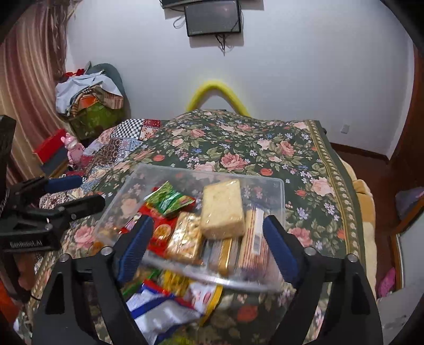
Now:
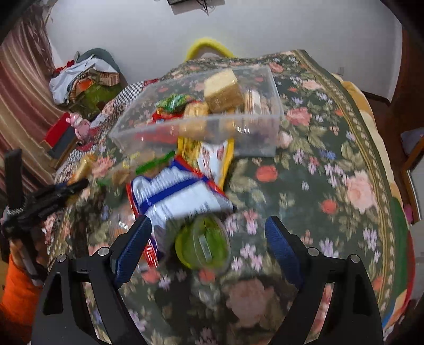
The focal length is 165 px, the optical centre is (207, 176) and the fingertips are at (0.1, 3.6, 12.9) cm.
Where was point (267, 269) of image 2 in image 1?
out of view
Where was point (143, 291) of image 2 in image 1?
out of view
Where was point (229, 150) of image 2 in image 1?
[216, 295]
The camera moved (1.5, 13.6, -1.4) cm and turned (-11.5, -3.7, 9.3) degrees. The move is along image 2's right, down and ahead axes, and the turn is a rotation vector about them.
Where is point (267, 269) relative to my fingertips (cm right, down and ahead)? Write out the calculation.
Same point in image 1: out of view, so can't triangulate
Depth by eye ≈ 13.0 cm
Right of the camera ≈ 5.7 cm
Down from the camera ≈ 8.9 cm
From the fingertips = (right, down, depth) − fingertips = (5.7, 8.9, 13.0) − (0.1, 3.6, 12.9) = (5.6, 5.3, 0.1) cm
Between the fingers? no
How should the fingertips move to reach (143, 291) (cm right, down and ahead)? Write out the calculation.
Same point in image 1: out of view, so can't triangulate
Depth by eye ≈ 13.4 cm
Right of the camera ≈ -6.8 cm
Down from the camera ≈ 12.3 cm
From the fingertips = (right, down, depth) − fingertips = (-6.8, 12.3, 13.4) − (0.1, 3.6, 12.9) = (-6.9, 8.7, 0.5) cm
Between the fingers? no
